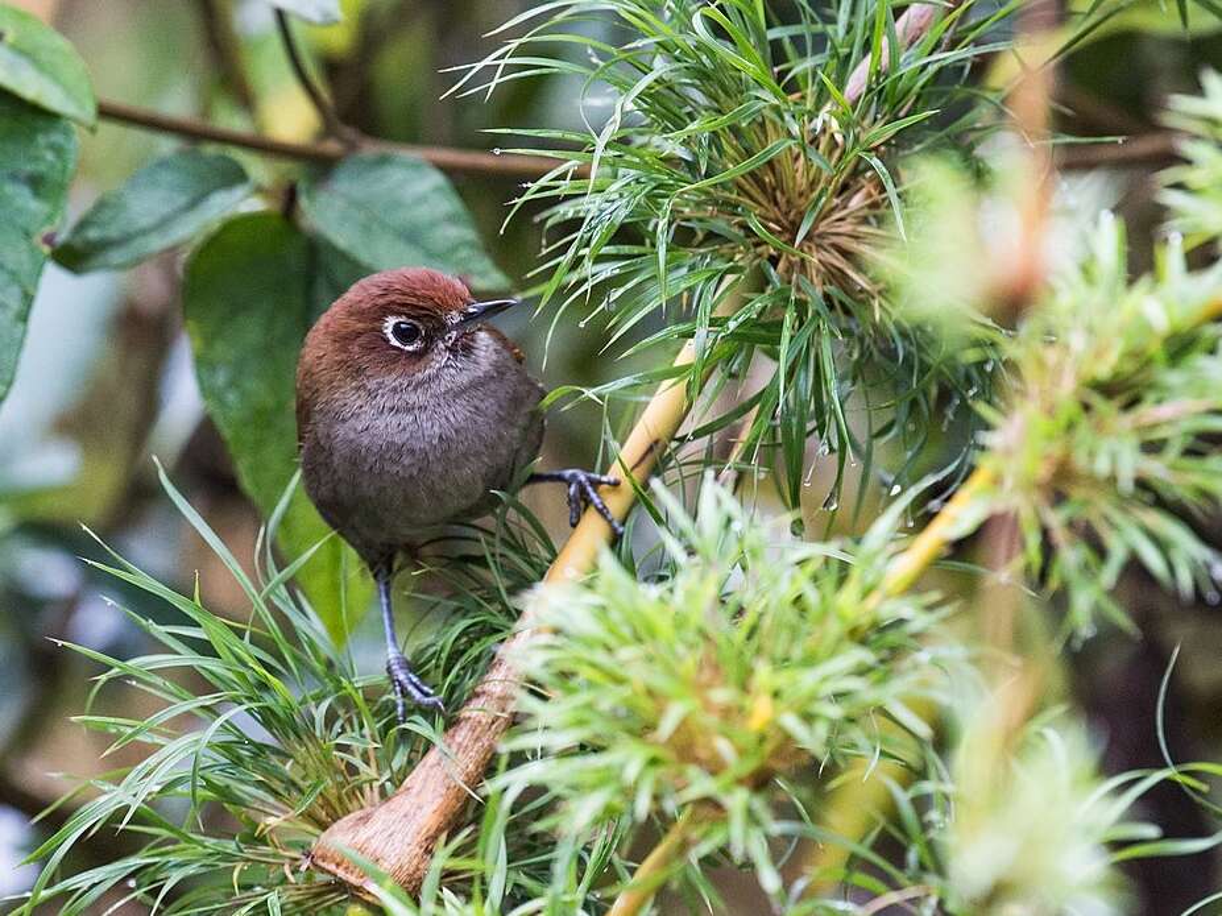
The brown branch located at x=327, y=146 has a depth from the camera of 23.3 inches.
